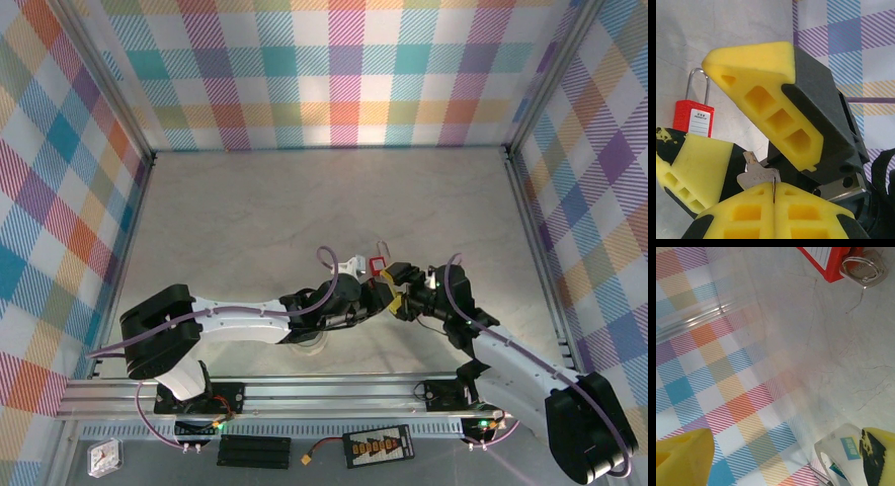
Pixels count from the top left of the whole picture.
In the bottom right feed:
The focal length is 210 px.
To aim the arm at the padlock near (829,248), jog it 3cm right and 8cm up.
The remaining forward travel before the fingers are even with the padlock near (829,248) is 7cm.
